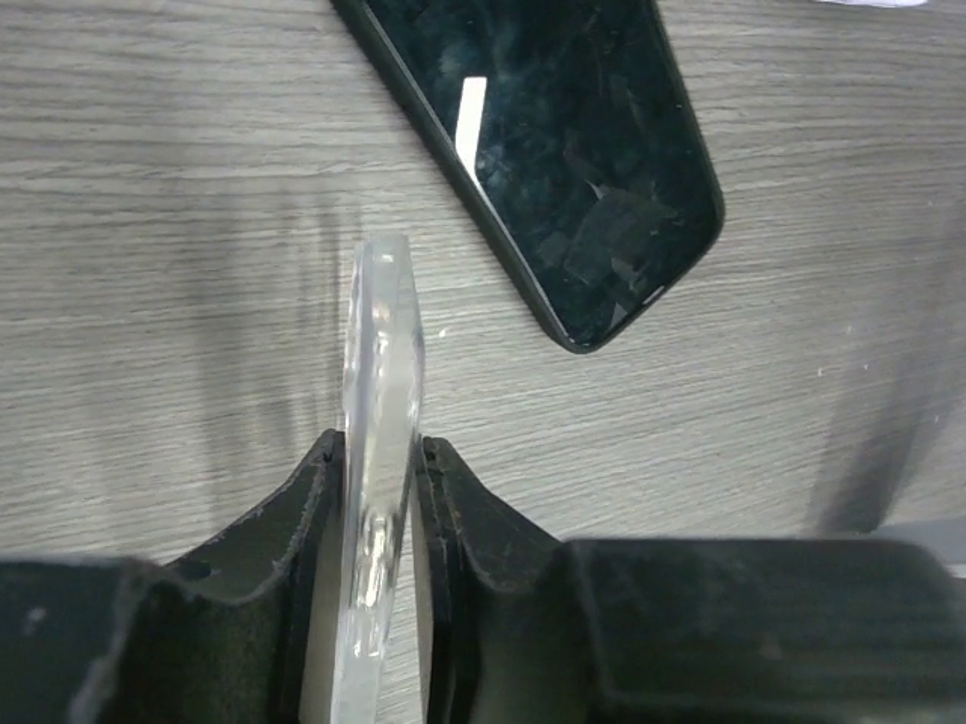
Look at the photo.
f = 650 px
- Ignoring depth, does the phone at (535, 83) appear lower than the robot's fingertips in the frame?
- No.
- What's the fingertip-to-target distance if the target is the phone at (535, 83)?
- About 108 mm.
